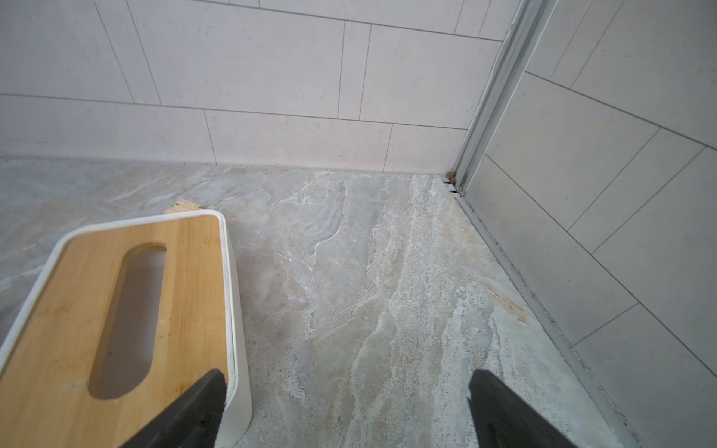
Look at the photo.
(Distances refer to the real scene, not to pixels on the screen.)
A straight line from the spot at (351, 427) to the spot at (117, 91) would be 49.3 cm long.
A straight line from the spot at (487, 207) to the spot at (317, 314) would be 33.6 cm long.
A straight line from the spot at (489, 276) to the spot at (582, 372) would be 11.9 cm long.
Along the camera's viewing axis, the spot at (489, 276) is 31.9 cm out.
Looking at the spot at (620, 58) and the spot at (117, 91), the one further back is the spot at (117, 91).
